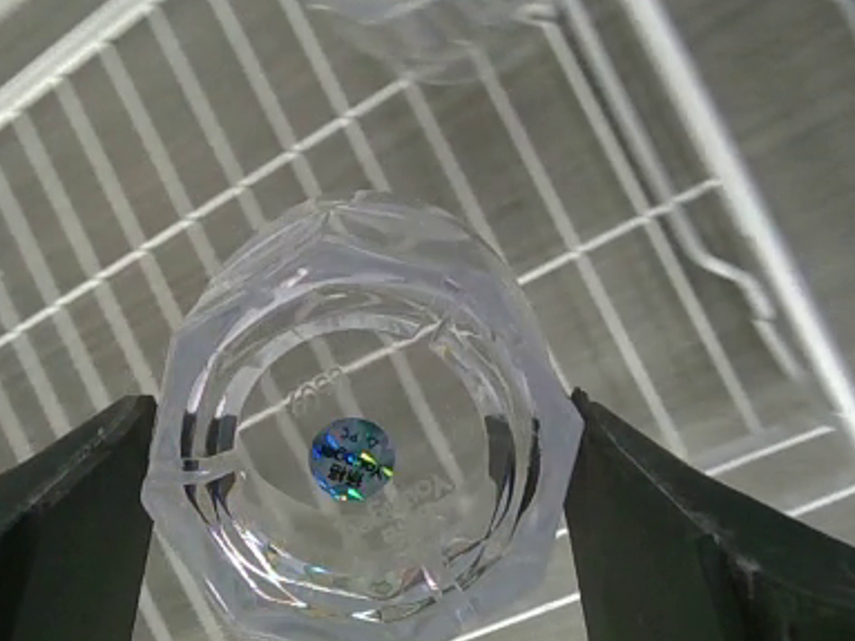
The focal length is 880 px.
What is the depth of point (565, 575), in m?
0.375
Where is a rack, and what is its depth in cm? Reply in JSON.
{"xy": [30, 309], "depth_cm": 44.2}
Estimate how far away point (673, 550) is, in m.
0.093
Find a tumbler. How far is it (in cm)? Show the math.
Pixel: (351, 443)
Edges: (164, 382), (570, 471)
Span in the image = √((570 - 164)² + (471 - 382)²) = 416 px
Real span ≈ 6.2 cm
Distance from the camera = focal length × real span / span in the image = 880 × 6.2 / 416 = 13.1 cm
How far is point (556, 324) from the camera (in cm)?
35.9
